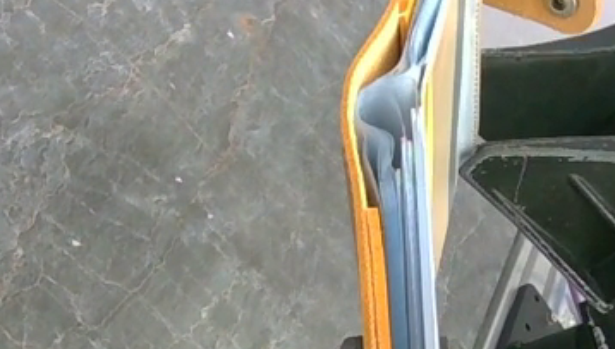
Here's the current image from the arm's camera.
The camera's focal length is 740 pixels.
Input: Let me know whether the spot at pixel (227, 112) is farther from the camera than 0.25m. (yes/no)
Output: Yes
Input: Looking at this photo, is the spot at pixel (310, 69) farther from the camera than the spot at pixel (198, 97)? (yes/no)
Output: Yes
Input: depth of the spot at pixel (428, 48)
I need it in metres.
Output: 0.128m
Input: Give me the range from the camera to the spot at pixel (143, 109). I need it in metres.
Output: 0.396m
